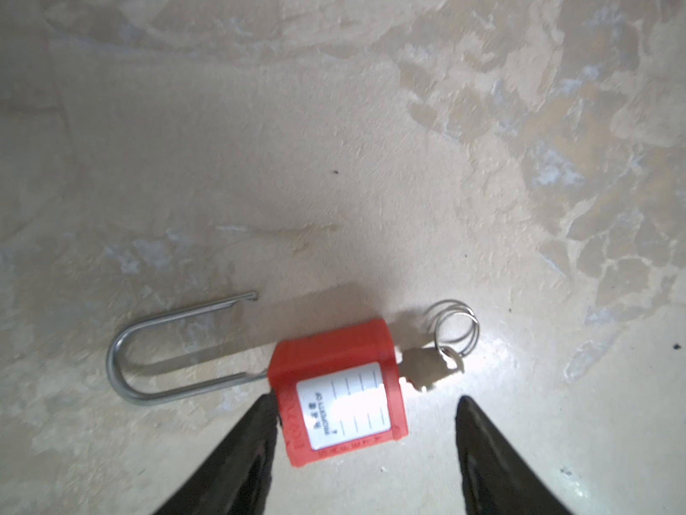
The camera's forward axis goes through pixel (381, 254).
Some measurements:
Prompt: Relative to the gripper's fingertips, what are the x, y and z of the small silver key? Camera axes x right, y down, z forward; units cm.
Response: (2.7, -0.2, 3.5)

Prompt: Using the camera axes x right, y down, z forward, what are the x, y, z coordinates of the small plastic padlock in cm?
Response: (-1.2, 3.9, 9.8)

